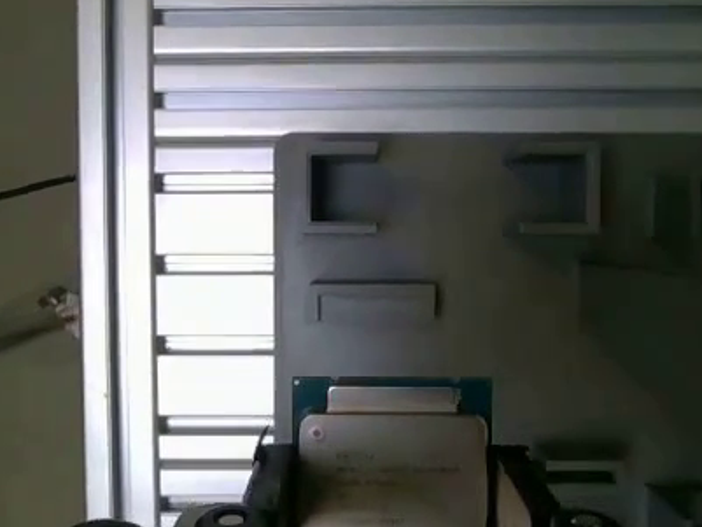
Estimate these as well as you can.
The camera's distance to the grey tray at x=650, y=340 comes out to 24 centimetres.
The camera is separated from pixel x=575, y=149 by 29 centimetres.
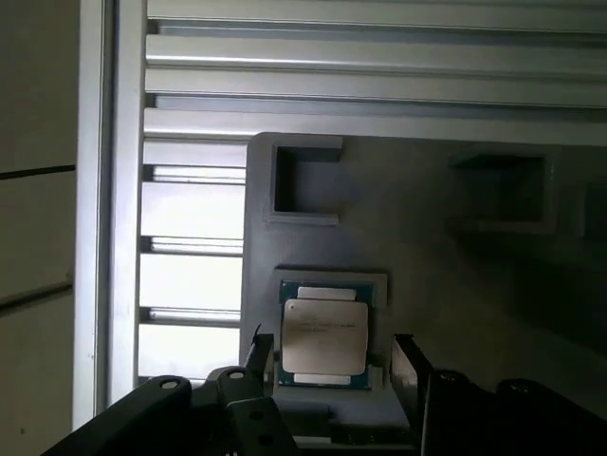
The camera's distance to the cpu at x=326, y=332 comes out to 19 centimetres.
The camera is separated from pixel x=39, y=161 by 104 centimetres.
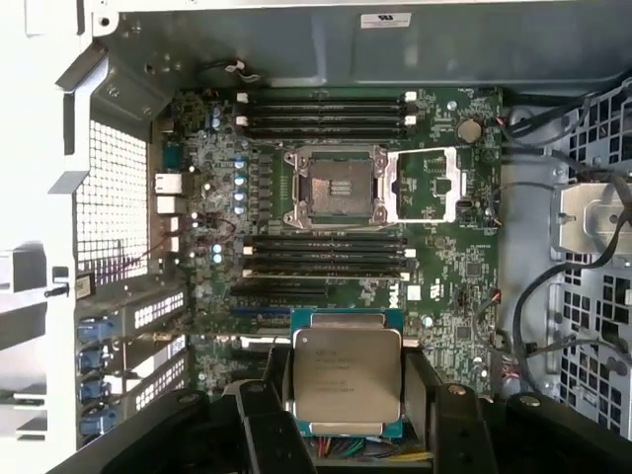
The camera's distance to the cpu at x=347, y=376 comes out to 16 centimetres.
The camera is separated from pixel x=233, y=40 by 27 centimetres.
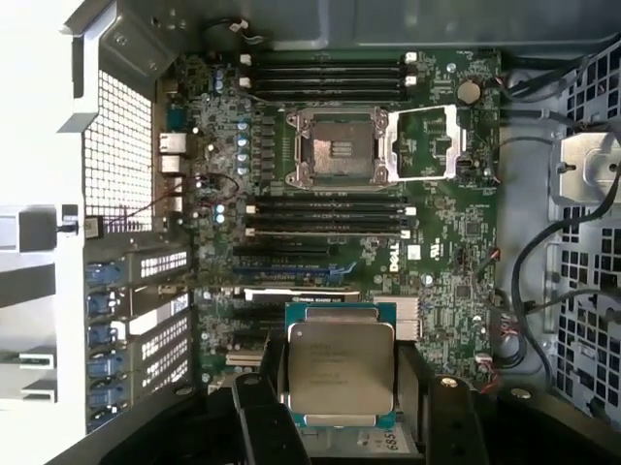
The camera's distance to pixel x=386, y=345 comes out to 16 centimetres.
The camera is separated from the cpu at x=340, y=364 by 16 centimetres.
